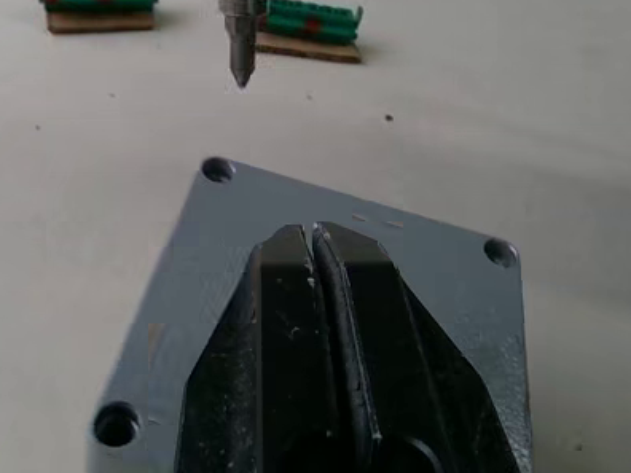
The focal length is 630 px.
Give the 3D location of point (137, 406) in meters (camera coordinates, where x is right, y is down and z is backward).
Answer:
(-0.031, 0.029, -0.107)

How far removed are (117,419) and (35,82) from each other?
160mm

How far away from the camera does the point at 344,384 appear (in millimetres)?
66

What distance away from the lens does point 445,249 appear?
0.481 ft

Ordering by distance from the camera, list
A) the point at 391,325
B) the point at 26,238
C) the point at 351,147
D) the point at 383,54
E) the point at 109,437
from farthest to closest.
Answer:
the point at 383,54 > the point at 351,147 > the point at 26,238 > the point at 109,437 > the point at 391,325

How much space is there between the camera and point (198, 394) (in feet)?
0.23

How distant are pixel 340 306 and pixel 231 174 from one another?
8.2 cm

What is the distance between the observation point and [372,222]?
146 mm

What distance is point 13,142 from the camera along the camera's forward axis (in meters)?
0.20

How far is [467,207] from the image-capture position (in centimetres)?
23.3

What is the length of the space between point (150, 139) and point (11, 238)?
2.41 inches

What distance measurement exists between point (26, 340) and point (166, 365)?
70 mm

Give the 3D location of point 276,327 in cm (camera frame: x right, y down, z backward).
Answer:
(-0.4, 1.0, -7.0)

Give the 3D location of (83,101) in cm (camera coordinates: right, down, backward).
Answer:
(-8.6, -5.0, -22.1)

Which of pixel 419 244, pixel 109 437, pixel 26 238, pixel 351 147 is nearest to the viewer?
pixel 109 437

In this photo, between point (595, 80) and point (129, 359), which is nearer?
point (129, 359)

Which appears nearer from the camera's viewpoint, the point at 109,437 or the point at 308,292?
the point at 308,292

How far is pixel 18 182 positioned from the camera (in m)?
0.19

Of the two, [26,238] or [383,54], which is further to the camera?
[383,54]

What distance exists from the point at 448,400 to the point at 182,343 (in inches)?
2.50

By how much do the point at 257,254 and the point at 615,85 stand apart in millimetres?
285

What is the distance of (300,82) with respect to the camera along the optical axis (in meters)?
0.26

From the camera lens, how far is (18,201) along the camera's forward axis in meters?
0.19
